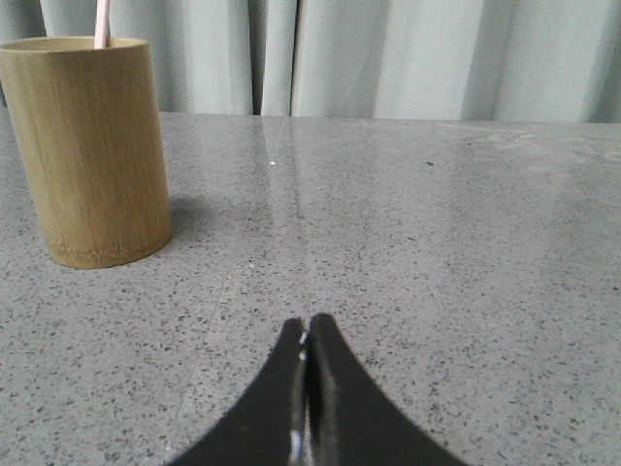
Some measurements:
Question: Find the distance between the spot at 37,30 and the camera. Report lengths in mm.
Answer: Maybe 671 millimeters.

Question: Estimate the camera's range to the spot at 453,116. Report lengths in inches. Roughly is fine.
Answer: Looks like 26 inches.

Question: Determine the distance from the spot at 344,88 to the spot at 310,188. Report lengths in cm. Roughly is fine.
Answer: Approximately 29 centimeters.

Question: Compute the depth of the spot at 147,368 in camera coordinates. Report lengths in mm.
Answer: Roughly 223 millimeters.

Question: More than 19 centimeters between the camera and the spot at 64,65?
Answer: yes

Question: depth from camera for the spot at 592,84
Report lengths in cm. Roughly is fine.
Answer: About 63 centimeters from the camera.

